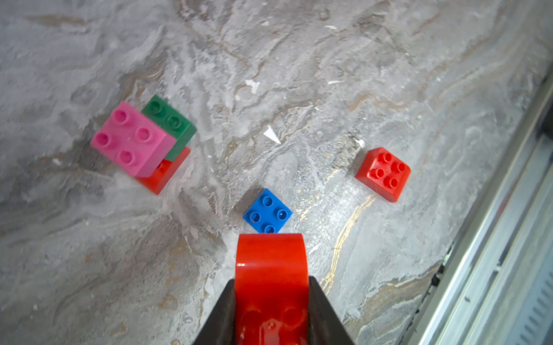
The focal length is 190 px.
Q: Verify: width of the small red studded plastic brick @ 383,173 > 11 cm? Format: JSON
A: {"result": false}
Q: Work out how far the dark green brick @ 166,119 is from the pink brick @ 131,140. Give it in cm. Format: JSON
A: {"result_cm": 2.9}
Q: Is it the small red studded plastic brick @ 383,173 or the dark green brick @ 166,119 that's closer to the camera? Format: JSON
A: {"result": "dark green brick"}
